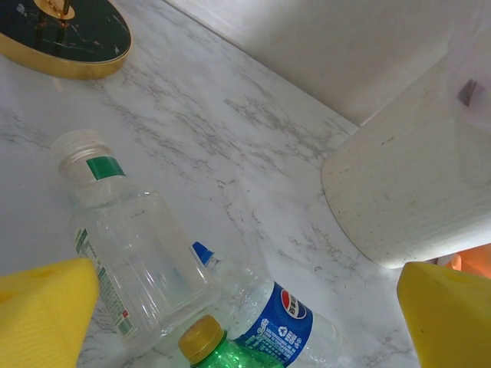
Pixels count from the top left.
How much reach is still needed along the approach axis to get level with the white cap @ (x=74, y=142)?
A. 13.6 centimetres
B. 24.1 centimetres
A
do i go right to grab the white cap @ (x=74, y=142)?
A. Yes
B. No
B
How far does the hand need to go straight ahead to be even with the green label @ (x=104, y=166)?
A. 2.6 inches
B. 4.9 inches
B
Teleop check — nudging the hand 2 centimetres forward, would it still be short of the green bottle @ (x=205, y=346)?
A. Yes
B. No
A
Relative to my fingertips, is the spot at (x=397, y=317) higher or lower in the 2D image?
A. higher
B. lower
B
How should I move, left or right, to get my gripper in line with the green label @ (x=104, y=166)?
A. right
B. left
B
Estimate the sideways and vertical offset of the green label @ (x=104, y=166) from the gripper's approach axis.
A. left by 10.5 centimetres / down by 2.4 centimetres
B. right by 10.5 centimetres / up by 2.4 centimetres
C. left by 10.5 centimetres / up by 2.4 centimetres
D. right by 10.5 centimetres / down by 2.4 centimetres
A
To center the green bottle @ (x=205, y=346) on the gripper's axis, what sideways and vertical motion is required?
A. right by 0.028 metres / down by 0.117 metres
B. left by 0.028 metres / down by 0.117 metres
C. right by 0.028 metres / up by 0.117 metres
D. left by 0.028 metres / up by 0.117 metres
B
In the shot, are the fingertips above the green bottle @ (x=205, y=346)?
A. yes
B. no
A
